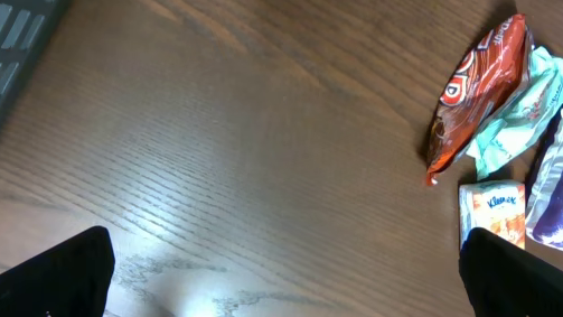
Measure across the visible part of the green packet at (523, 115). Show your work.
Actual span ~ 12.4 cm
Opposite edges: (480, 178), (562, 59)
Span in the image = sqrt((562 - 480)**2 + (178 - 59)**2) = 145 px
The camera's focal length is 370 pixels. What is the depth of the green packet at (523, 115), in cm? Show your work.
Depth = focal length * actual span / span in the image = 370 * 12.4 / 145 = 31.6 cm
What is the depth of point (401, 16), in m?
0.325
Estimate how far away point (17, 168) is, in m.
0.297
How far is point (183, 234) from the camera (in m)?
0.319
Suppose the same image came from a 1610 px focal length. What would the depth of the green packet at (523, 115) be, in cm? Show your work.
Depth = focal length * actual span / span in the image = 1610 * 12.4 / 145 = 137.7 cm
